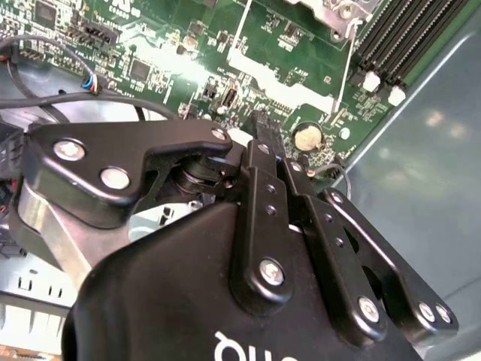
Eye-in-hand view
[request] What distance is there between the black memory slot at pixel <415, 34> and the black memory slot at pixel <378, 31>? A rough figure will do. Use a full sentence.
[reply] The vector from the black memory slot at pixel <415, 34> to the black memory slot at pixel <378, 31> has a length of 2 centimetres.
